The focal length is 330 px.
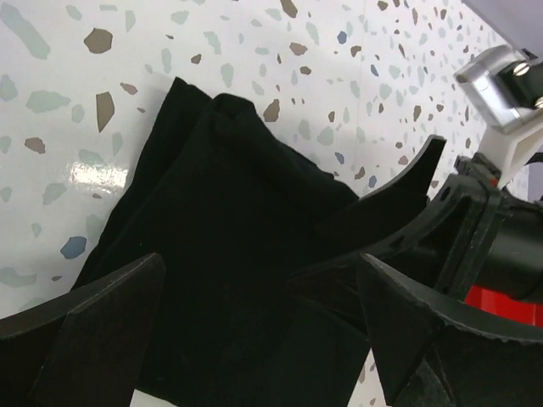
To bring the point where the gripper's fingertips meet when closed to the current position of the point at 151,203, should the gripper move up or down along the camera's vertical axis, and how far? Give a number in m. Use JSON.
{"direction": "up", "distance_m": 0.026}

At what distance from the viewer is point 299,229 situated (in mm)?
293

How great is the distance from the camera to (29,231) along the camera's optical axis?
0.636 feet

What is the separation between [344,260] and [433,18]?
42.3cm

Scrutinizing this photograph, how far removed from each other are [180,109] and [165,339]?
0.537 feet

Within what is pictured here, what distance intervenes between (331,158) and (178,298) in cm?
19.7

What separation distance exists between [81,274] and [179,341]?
0.262ft

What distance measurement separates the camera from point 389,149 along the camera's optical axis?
15.43 inches

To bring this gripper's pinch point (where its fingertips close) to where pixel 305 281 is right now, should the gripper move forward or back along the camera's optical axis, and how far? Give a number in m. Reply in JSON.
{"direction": "forward", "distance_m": 0.051}

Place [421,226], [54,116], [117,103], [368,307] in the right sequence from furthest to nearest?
[117,103], [54,116], [421,226], [368,307]

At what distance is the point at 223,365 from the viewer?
253 mm

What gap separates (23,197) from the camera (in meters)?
0.192

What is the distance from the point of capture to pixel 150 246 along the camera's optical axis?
22.5 centimetres

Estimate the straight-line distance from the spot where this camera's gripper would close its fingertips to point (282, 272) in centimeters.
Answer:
14.3

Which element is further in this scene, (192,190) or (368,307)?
(192,190)

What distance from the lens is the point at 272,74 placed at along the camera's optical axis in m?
0.294

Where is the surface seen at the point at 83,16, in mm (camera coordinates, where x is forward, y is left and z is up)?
(209, 124, 122)

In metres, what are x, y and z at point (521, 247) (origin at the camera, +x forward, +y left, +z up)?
(0.178, -0.133, -0.022)

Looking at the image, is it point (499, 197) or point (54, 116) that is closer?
point (499, 197)

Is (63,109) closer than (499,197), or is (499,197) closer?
(499,197)

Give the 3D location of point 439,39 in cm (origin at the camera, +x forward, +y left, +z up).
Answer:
(45.4, -22.5, 23.2)

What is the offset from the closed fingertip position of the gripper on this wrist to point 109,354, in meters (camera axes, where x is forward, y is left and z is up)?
(-0.050, 0.042, -0.020)

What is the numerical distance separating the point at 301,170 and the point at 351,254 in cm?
11.1

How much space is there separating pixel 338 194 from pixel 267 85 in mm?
115

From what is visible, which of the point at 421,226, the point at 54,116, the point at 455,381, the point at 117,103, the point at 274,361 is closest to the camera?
the point at 455,381

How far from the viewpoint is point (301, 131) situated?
0.313 metres

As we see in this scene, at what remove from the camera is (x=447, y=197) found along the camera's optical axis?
0.148 meters
